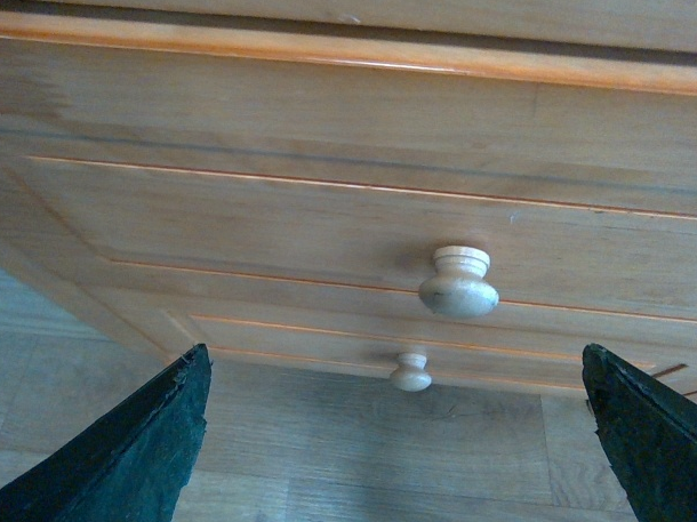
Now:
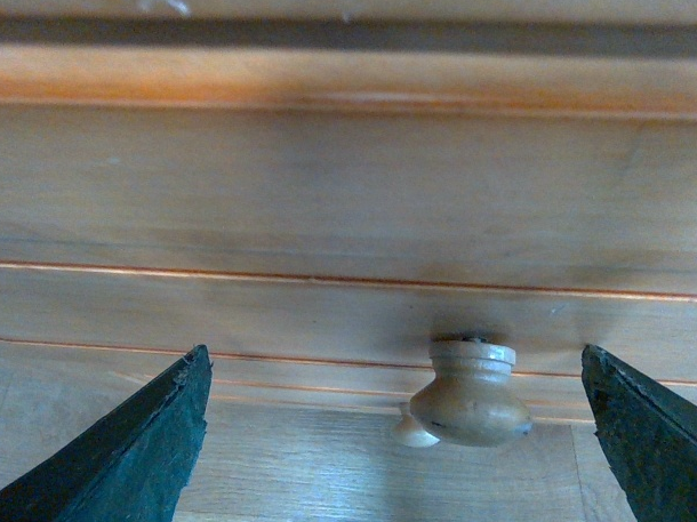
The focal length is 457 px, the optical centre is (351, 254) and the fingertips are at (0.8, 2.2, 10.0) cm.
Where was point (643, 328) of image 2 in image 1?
[568, 237]
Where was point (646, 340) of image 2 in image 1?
[571, 252]
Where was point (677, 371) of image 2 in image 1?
[600, 292]
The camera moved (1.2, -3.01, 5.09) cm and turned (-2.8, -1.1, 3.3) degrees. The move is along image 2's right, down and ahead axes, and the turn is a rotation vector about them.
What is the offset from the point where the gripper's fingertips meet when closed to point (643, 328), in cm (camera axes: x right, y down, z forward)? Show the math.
Match in image 1: (568, 237)
Lens distortion: small
Without the rotation = (568, 237) rotated by (2.8, 1.1, -3.3) degrees = (578, 201)
Parallax in y = 201 - 328 = -127 px
Pixels from centre = 201 - 254 = -53 px
Depth = (focal length × move down - pixels from centre × move ahead) / parallax = (457 × (-3.01) - (-53) × 5.09) / (-127) = (-1375.57 - (-269.77)) / (-127) = -1105.8 / (-127) = 8.7 cm
Right of the camera = (x - centre x) × depth / focal length = (643 - 351) × 8.7 / 457 = 5.6 cm
Down from the camera = (y - centre y) × depth / focal length = (328 - 254) × 8.7 / 457 = 1.4 cm
Offset = (right, down, depth) - fingertips = (5.6, 1.4, 8.7) - (0.8, 2.2, 10.0) = (4.8, -0.8, -1.3) cm
Between the fingers? maybe
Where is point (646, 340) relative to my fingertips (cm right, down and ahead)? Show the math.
Match in image 1: (571, 252)
Lens distortion: small
Without the rotation = (571, 252) rotated by (2.8, 1.1, -3.3) degrees = (581, 216)
Parallax in y = 216 - 340 = -124 px
Pixels from centre = 216 - 254 = -38 px
Depth = (focal length × move down - pixels from centre × move ahead) / parallax = (457 × (-3.01) - (-38) × 5.09) / (-124) = (-1375.57 - (-193.42)) / (-124) = -1182.15 / (-124) = 9.5 cm
Right of the camera = (x - centre x) × depth / focal length = (646 - 351) × 9.5 / 457 = 6.1 cm
Down from the camera = (y - centre y) × depth / focal length = (340 - 254) × 9.5 / 457 = 1.8 cm
Offset = (right, down, depth) - fingertips = (6.1, 1.8, 9.5) - (0.8, 2.2, 10.0) = (5.3, -0.4, -0.5) cm
Between the fingers? no
